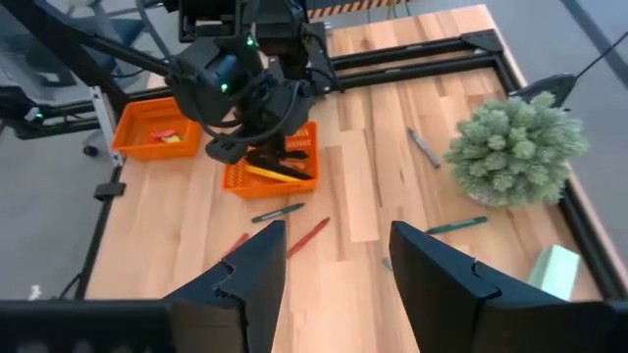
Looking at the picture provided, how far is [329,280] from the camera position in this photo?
44.8 cm

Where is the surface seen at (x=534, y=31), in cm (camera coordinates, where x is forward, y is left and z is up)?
(172.7, -122.7, 81.1)

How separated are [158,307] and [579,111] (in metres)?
1.918

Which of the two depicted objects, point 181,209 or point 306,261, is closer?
point 306,261

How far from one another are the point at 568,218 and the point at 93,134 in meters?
2.179

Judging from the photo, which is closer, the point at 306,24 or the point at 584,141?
the point at 584,141

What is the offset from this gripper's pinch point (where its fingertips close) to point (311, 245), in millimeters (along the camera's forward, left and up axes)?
(368, 10, -81)

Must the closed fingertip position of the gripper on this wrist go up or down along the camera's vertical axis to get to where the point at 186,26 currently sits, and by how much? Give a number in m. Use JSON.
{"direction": "up", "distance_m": 0.184}

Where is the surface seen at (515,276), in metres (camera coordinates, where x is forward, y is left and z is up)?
(0.410, -0.266, -0.126)

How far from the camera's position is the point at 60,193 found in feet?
5.594

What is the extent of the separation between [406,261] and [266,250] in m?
0.041

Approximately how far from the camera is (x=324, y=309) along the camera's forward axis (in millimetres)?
430

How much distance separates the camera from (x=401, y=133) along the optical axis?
1.797 feet

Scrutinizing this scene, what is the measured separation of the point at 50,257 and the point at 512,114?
1940 mm

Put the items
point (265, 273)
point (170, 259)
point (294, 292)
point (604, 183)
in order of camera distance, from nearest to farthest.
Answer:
point (265, 273) < point (294, 292) < point (170, 259) < point (604, 183)

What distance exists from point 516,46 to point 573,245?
66.54 inches

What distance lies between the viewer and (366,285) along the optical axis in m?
0.436

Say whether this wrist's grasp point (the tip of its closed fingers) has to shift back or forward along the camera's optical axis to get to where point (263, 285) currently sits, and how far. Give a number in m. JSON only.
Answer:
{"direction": "back", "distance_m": 0.037}

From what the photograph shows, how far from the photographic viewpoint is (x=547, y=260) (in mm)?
382

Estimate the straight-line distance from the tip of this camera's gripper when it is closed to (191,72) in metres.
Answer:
0.269

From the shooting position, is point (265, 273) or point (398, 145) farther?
point (398, 145)

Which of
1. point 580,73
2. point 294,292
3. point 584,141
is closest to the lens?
point 584,141

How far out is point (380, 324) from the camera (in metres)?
0.410

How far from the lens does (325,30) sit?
679mm

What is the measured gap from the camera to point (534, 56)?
1.641 m

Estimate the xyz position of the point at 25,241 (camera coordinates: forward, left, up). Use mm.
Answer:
(1588, 1446, -316)

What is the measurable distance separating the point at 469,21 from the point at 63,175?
6.795 feet
